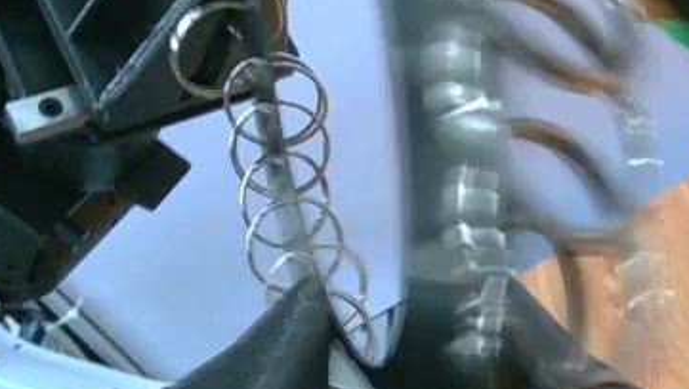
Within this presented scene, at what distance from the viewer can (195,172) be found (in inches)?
28.62

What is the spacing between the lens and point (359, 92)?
680mm

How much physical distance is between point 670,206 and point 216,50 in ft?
1.669

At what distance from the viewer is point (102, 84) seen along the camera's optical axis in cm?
21.0

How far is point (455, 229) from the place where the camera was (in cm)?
10.4

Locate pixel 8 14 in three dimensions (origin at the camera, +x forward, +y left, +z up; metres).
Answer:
(0.228, 0.090, 0.048)

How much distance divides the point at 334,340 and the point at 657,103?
59.5 centimetres

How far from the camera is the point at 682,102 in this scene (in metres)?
0.648

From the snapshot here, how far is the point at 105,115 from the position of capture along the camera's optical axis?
0.211 metres

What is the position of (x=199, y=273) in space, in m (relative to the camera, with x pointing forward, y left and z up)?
(0.771, 0.132, -0.073)

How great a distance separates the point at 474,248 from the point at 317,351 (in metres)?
0.026

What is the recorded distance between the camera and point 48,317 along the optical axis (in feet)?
2.579

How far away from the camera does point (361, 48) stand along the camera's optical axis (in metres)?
0.664

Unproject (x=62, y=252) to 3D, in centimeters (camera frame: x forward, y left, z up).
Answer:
(34.3, 11.4, -2.4)

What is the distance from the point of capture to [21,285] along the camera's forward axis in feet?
1.164
